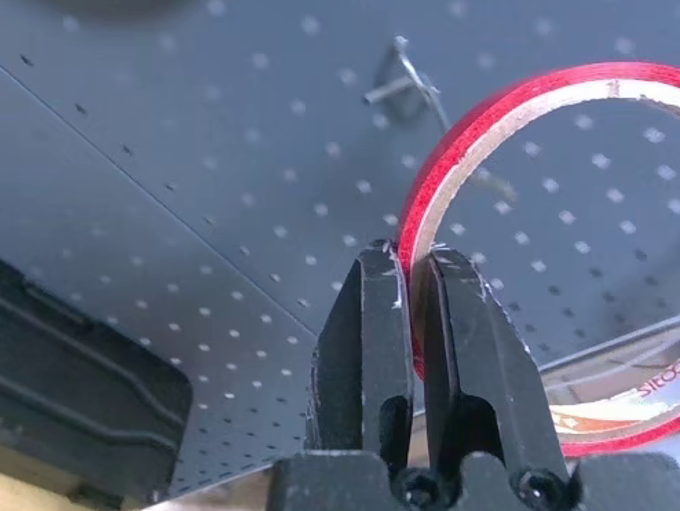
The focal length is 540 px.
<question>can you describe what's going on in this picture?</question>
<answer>a black two-fingered gripper is pinching the side of a roll of red tape. behind it are grey panels full of holes, with a metal hook sticking out of one of them. there's also a dark plastic case or similar object at the lower left.</answer>
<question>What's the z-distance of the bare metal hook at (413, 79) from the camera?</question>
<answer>roughly 22.1 centimeters</answer>
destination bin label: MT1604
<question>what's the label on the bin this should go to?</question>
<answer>MT1604</answer>
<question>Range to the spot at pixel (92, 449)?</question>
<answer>roughly 28.1 centimeters</answer>
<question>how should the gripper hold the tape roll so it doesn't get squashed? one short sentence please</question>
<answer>pinch the side of the ring just firmly enough to keep it from slipping, without crushing the cardboard core.</answer>
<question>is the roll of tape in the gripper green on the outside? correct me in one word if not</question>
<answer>red</answer>
